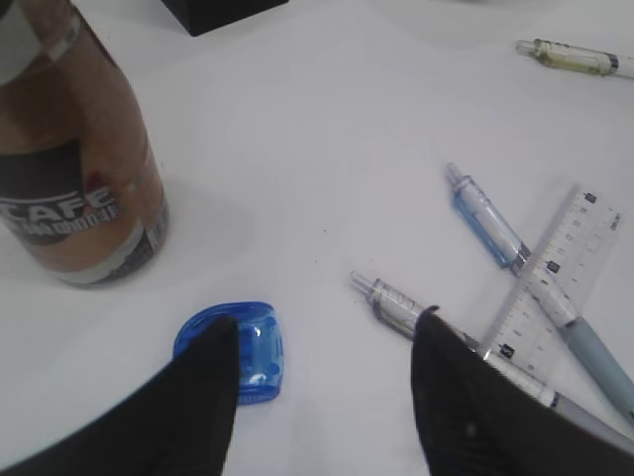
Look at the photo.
<question>Hey, which is nearer the camera, point column 84, row 171 or point column 271, row 364?
Options: point column 84, row 171 | point column 271, row 364</question>
<answer>point column 84, row 171</answer>
<question>Please tell me the depth of point column 350, row 368 as seen from the camera.
Options: 37.1cm | 20.2cm | 67.9cm | 11.1cm</question>
<answer>20.2cm</answer>
<question>Which would the camera see as farther away: point column 541, row 235 or point column 633, row 61?
Options: point column 541, row 235 | point column 633, row 61</question>
<answer>point column 633, row 61</answer>
<question>Find the distance between point column 48, row 243 and the camera.
Options: 64.5cm | 17.0cm | 33.1cm | 125.6cm</question>
<answer>17.0cm</answer>
<question>Checking: how far is point column 572, row 113 from my camera right now?
Options: 16.2cm | 29.4cm</question>
<answer>29.4cm</answer>
<question>Measure point column 48, row 243 to point column 541, row 235, straight line.
Options: 22.0cm | 35.6cm</question>
<answer>22.0cm</answer>
